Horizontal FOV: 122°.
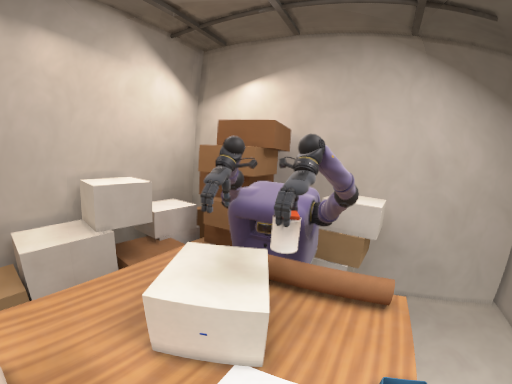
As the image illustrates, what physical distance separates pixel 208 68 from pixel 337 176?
2.727 metres

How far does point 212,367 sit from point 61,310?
515 mm

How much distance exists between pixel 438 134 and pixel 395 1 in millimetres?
1224

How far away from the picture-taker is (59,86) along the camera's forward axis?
132.6 centimetres

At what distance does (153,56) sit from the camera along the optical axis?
83.01 inches

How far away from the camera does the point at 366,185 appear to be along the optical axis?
6.896ft

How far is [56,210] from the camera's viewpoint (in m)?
1.480

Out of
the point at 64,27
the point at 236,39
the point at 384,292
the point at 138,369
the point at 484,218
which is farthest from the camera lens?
the point at 236,39

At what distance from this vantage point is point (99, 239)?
1344 millimetres

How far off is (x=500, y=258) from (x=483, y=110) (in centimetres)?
147.5

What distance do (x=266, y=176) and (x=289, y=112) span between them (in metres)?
0.735

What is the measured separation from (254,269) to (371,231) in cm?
110.1

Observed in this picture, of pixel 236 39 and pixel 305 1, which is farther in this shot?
pixel 236 39

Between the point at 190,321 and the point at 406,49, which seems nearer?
the point at 190,321

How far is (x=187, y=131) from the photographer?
9.205 feet

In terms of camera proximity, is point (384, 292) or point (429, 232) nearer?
point (384, 292)

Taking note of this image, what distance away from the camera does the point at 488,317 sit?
4.277 feet

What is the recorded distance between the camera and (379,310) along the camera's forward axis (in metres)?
0.705

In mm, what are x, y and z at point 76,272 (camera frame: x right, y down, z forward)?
(-1146, 514, 1181)

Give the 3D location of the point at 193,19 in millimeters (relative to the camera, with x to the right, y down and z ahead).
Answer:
(-631, -1742, 1943)

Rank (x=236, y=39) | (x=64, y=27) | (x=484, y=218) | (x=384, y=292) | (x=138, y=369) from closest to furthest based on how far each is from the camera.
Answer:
(x=138, y=369) → (x=384, y=292) → (x=64, y=27) → (x=484, y=218) → (x=236, y=39)

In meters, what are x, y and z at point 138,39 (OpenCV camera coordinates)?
(-1.180, -1.532, 1.881)

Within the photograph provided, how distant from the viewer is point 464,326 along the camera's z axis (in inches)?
51.38
